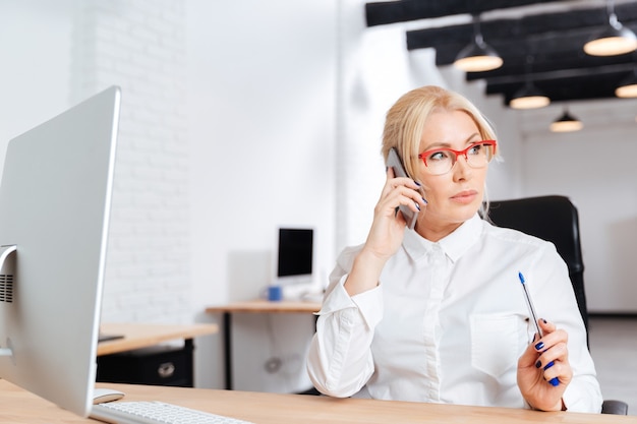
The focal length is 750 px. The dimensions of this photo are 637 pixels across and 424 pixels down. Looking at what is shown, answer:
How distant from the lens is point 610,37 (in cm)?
597

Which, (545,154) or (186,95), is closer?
(186,95)

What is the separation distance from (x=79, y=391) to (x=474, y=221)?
1.00 meters

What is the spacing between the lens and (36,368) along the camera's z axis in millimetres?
1040

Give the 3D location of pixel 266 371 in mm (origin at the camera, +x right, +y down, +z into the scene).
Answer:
(-381, 1161, 5434)

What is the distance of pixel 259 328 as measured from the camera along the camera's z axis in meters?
5.39

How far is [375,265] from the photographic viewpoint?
4.84 ft

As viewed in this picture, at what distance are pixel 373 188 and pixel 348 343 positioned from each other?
18.7 ft

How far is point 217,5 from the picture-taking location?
491cm

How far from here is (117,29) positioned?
3971 millimetres

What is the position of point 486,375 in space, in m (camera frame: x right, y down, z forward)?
(0.34, 0.33, 1.49)

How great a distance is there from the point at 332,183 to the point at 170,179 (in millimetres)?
2288

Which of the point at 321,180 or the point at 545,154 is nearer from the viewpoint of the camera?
the point at 321,180

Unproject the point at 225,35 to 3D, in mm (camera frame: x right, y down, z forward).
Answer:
(-621, -1181, 4988)

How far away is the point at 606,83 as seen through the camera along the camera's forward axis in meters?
10.8

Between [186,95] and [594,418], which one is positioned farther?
[186,95]

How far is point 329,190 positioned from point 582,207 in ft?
21.9

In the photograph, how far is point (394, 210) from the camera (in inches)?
61.7

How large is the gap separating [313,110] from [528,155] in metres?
7.06

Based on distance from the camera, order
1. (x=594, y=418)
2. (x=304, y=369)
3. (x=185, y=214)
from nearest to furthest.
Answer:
(x=594, y=418) → (x=185, y=214) → (x=304, y=369)

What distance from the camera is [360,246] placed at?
1716 mm

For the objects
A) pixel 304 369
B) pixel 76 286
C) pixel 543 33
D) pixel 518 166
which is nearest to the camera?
pixel 76 286

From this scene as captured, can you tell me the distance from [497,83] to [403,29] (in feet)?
11.9
